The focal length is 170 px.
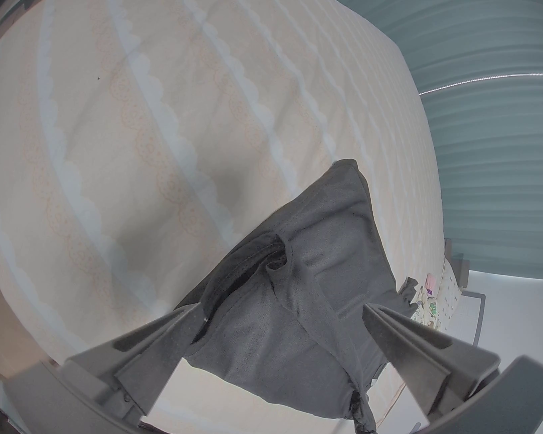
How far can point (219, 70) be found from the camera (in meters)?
0.123

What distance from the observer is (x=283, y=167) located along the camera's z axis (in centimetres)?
16.1

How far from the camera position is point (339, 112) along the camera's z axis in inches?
8.29

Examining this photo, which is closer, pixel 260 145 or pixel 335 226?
pixel 260 145

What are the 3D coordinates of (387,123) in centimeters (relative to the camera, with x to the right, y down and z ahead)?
(25.2, -20.9, 30.7)

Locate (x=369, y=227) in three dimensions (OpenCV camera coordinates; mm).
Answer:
(144, 15, 232)

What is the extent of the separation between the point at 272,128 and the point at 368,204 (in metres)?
0.155

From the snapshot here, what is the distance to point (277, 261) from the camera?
14.4cm

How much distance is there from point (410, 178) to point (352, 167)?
13.47 inches

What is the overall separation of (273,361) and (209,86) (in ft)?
0.863

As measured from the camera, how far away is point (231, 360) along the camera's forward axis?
123 millimetres

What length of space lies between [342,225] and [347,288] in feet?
0.293

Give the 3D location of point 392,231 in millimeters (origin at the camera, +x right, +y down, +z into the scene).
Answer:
(249, 28, 307)

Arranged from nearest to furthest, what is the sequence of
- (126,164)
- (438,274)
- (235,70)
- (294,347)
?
(126,164) → (235,70) → (294,347) → (438,274)

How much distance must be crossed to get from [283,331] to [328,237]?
110 mm

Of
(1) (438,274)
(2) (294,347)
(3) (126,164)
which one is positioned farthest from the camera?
(1) (438,274)

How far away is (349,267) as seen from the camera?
208mm

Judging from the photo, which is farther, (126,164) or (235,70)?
(235,70)

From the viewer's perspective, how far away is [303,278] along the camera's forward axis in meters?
0.153

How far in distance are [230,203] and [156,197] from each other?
0.178ft

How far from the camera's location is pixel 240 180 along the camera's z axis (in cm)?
13.8

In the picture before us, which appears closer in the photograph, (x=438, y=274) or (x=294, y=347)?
(x=294, y=347)

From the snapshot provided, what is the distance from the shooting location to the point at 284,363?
15.3cm
